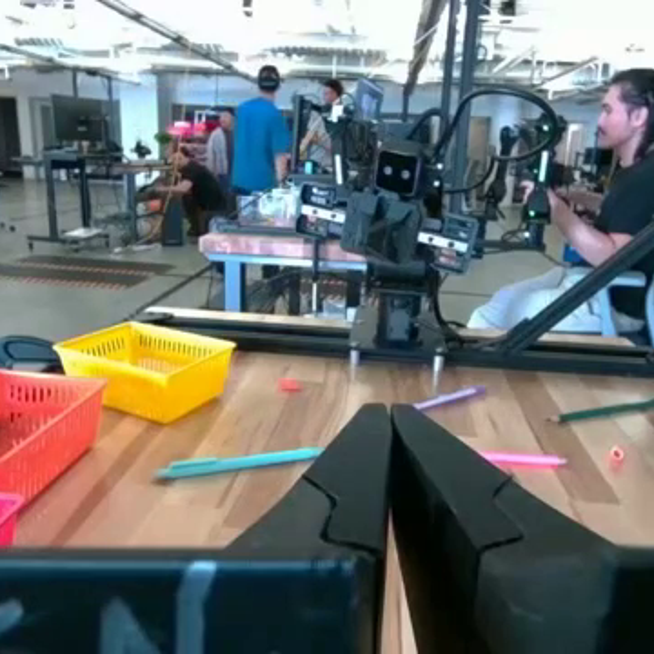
If I want the fingers aimed exactly at the teal stick at (x=200, y=465), how do I shift them without going forward (inches)?
=> 5.1 inches to the left, then 8.4 inches down.
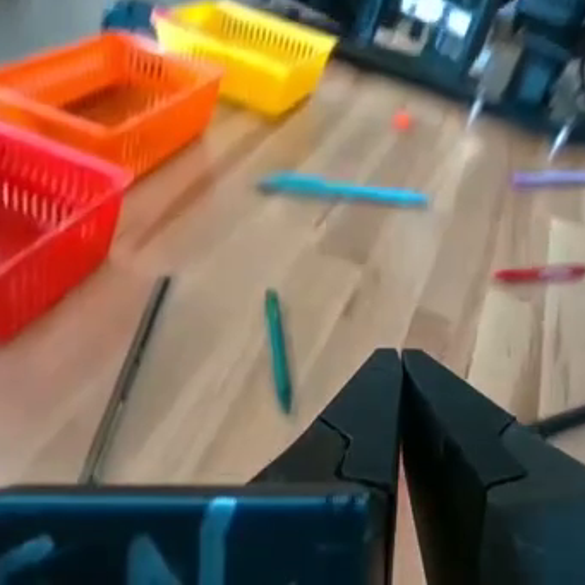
If I want the fingers aimed exactly at the dark stick at (x=126, y=378), how do I shift them without going forward (inches)?
=> 5.0 inches to the left, then 3.4 inches down.
